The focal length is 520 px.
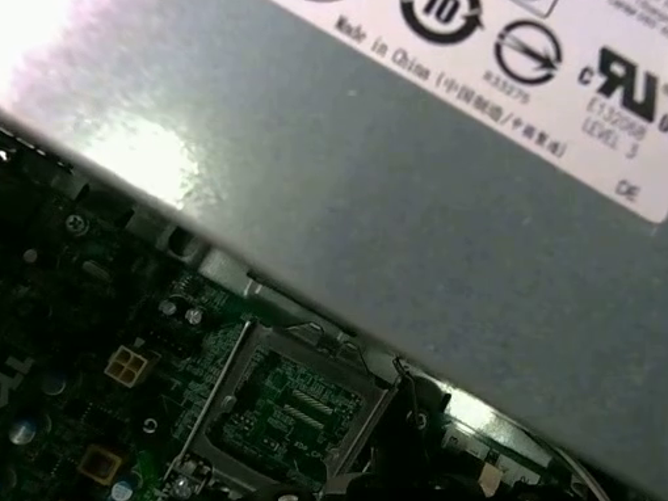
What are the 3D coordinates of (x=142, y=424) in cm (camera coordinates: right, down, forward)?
(-6.1, 5.6, 17.1)

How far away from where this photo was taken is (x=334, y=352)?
0.176m

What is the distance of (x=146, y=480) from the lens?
0.169m

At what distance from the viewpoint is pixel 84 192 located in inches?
7.30

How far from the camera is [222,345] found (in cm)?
17.5

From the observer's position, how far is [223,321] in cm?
17.5

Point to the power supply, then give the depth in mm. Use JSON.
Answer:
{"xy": [381, 223], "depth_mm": 40}

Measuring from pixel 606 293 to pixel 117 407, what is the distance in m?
0.167

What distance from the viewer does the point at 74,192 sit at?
0.185 meters

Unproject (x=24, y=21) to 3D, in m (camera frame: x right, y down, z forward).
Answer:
(-0.024, -0.018, 0.041)

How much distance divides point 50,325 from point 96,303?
1.6 cm

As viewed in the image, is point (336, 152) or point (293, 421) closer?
point (336, 152)

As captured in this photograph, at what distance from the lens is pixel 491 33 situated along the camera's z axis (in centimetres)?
4.2

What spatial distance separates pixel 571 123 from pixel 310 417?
0.150 meters

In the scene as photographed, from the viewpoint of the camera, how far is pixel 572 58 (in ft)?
0.138

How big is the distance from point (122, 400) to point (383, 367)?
3.37 inches

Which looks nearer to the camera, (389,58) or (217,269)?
(389,58)
